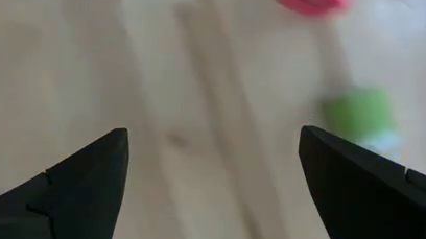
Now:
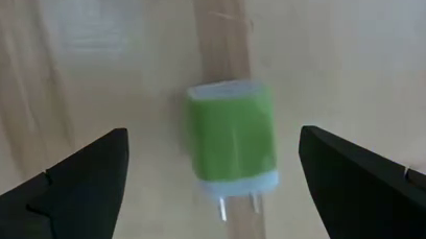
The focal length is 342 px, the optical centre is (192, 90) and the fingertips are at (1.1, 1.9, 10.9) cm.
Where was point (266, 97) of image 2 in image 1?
[378, 94]
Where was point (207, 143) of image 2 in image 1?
[350, 123]
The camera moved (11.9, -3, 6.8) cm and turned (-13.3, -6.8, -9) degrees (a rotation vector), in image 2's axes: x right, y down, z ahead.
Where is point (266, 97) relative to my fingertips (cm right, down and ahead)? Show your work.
Match in image 1: (378, 94)
Lens distortion: small
Corrected for the turn = (378, 94) rotated by (13.3, 6.8, 9) degrees = (441, 46)
Parallax in x = 441 - 266 = 175 px
Pixels from centre = 441 - 192 = 249 px
Depth = (focal length · move right - pixels from centre · move ahead) / parallax = (342 · 11.9 - 249 · 6.8) / 175 = (4069.8 - 1693.2) / 175 = 2376.6 / 175 = 13.6 cm
Right of the camera = (x - centre x) · depth / focal length = (266 - 192) · 13.6 / 342 = 2.9 cm
Down from the camera = (y - centre y) · depth / focal length = (97 - 90) · 13.6 / 342 = 0.3 cm
Offset = (right, down, depth) - fingertips = (2.9, 0.3, 13.6) - (1.1, 1.9, 10.9) = (1.8, -1.6, 2.7) cm
Is that point where the fingertips would close? no
